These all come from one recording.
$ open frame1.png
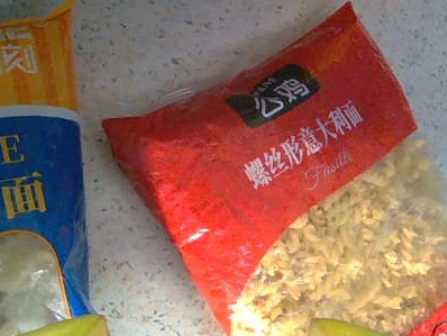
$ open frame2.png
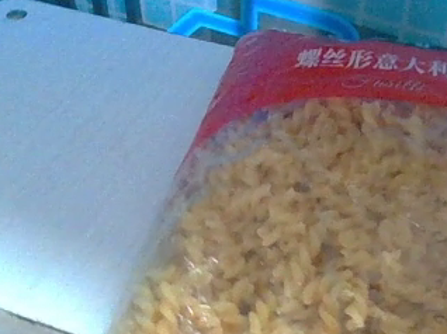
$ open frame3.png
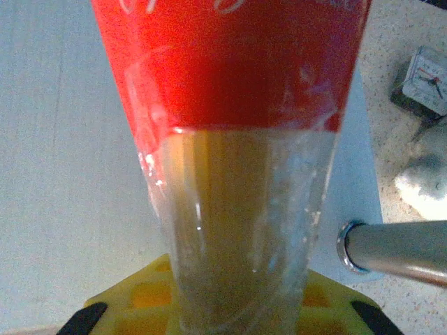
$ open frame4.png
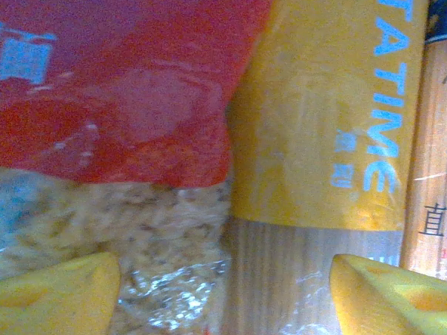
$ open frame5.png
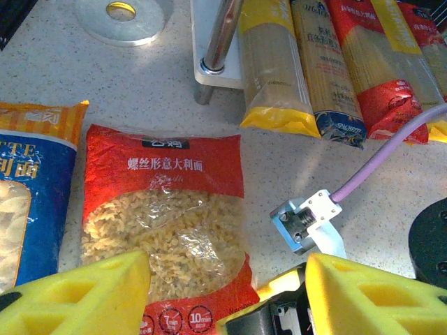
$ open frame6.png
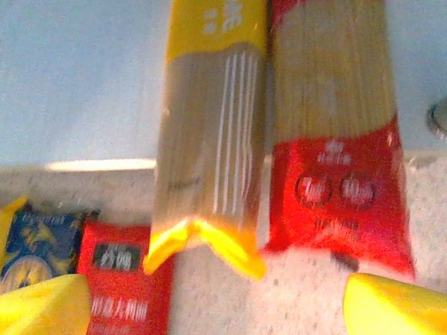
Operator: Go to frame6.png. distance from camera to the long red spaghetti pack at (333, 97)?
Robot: 8.7 in
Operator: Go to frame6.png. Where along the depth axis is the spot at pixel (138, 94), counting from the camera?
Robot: 11.0 in
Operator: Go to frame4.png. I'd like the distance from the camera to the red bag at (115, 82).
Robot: 3.0 in
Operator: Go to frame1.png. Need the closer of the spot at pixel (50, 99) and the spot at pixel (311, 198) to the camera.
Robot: The spot at pixel (50, 99)
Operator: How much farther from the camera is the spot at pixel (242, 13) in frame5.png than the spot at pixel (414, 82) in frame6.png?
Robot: 4.4 in
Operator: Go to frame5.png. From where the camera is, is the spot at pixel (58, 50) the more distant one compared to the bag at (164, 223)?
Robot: Yes
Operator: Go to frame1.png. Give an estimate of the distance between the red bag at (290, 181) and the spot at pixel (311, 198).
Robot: 0.5 in
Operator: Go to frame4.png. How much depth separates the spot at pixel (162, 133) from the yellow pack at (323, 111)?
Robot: 1.0 in
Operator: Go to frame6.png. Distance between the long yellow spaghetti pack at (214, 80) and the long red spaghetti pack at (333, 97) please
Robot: 3.1 in
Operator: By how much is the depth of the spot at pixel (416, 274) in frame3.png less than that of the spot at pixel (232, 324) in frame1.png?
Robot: 3.8 in
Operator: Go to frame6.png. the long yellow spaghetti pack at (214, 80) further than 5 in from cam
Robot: Yes
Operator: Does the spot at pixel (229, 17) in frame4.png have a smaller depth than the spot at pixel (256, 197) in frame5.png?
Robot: Yes
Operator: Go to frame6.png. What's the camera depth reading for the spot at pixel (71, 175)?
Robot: 13.3 in
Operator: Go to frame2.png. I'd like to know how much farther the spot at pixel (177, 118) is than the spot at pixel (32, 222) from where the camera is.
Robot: 1.9 in
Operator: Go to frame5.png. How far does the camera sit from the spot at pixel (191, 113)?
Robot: 14.4 in
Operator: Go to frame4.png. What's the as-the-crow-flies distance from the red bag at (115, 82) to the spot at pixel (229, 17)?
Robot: 1.6 in
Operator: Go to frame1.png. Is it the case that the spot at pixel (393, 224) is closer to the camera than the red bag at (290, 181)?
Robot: No
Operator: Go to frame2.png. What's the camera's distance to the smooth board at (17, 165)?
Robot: 10.3 in
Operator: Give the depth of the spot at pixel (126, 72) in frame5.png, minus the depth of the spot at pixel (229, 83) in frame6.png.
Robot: 5.3 in
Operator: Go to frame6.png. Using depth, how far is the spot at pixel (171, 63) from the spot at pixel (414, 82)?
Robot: 6.8 in
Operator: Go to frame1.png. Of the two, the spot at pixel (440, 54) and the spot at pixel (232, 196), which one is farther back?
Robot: The spot at pixel (440, 54)
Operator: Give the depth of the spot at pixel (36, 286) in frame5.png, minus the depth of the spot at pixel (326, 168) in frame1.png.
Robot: -6.0 in
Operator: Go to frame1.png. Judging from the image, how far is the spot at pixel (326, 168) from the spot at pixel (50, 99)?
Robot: 5.2 in
